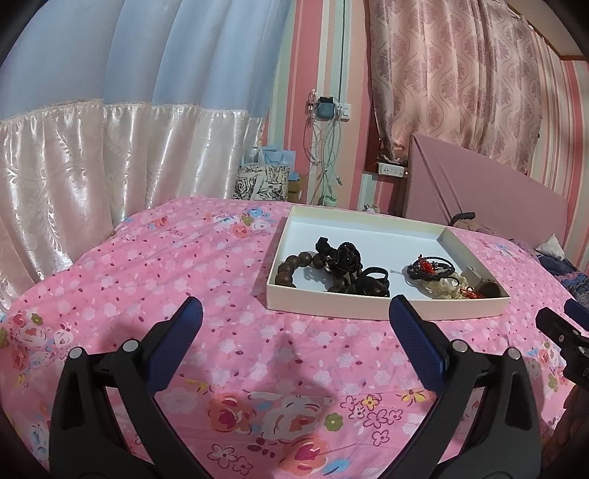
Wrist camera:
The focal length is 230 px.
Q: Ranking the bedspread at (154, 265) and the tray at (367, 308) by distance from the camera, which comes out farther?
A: It would be the bedspread.
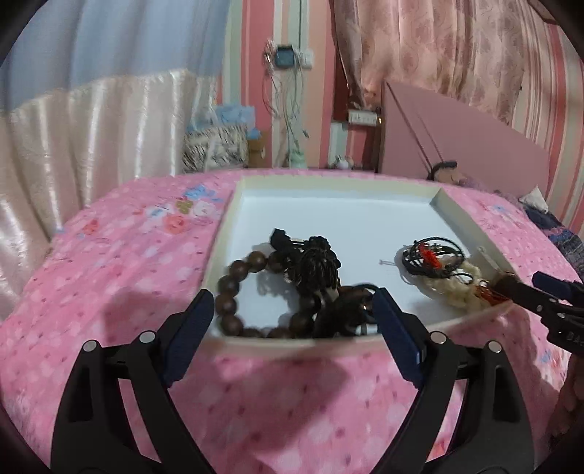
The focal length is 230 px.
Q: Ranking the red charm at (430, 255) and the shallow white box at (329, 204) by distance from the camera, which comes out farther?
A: It would be the shallow white box.
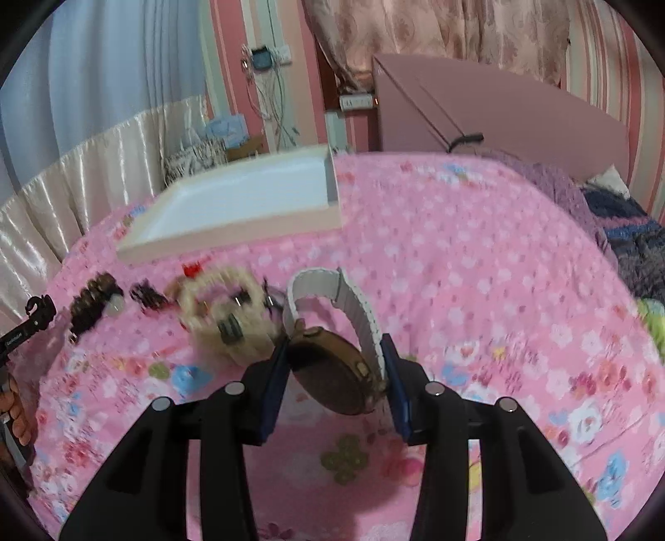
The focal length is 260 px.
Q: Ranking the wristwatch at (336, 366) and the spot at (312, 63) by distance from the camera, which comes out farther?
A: It would be the spot at (312, 63).
